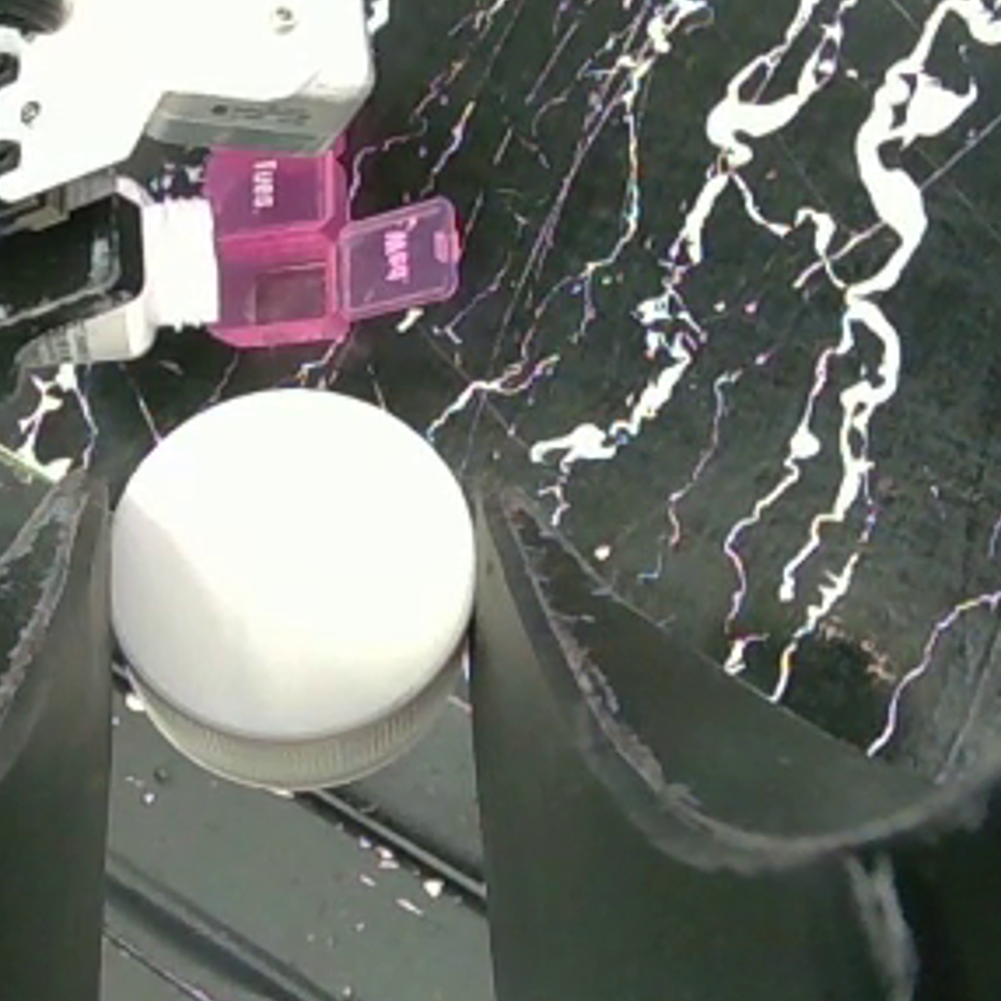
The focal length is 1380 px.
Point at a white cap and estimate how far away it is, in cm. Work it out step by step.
Position in the image: (295, 551)
Edges: (294, 393), (294, 789)
Span in the image = 789 - 393 = 396 px
Physical span: about 4.0 cm
Depth = focal length * physical span / span in the image = 1380 * 4.0 / 396 = 13.9 cm
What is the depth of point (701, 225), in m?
0.38
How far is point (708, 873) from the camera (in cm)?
6.2
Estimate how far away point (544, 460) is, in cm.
37.8
